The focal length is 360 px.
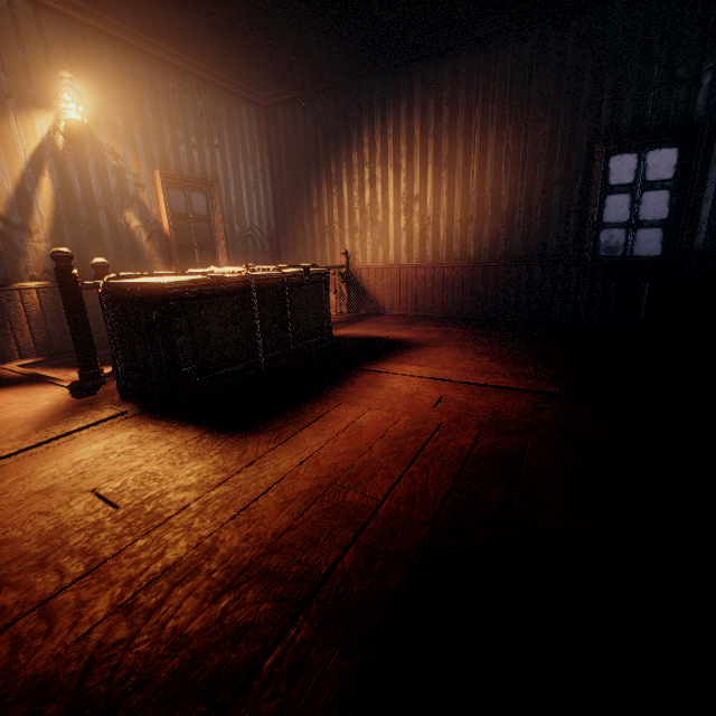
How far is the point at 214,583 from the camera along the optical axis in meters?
1.17

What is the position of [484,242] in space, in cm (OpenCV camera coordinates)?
(193, -176, 543)

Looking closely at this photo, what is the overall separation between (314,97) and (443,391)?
6037mm

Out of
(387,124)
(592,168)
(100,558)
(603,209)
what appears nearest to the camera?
(100,558)

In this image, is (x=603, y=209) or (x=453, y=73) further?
(x=603, y=209)

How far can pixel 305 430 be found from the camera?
2.19 metres

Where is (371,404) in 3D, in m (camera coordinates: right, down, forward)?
(0.10, 0.33, 2.53)

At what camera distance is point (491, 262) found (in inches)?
214

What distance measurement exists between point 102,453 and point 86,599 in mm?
1074

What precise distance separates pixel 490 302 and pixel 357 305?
7.86 feet

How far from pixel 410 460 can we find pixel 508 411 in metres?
0.90

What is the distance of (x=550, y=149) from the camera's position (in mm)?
4746

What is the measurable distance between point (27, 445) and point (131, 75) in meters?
5.11

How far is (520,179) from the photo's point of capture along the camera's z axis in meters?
5.00

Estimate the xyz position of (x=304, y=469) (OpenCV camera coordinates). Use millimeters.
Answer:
(-264, 554, 1780)

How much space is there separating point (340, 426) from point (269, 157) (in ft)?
21.7

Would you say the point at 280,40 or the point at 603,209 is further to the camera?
the point at 603,209

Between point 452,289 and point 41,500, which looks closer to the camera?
point 41,500

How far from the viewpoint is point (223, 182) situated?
6.11m

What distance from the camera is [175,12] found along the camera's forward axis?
4.36 m

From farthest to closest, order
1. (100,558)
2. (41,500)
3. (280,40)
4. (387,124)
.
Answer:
(387,124) > (280,40) > (41,500) > (100,558)

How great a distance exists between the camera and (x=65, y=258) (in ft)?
9.51

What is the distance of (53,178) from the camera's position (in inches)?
163
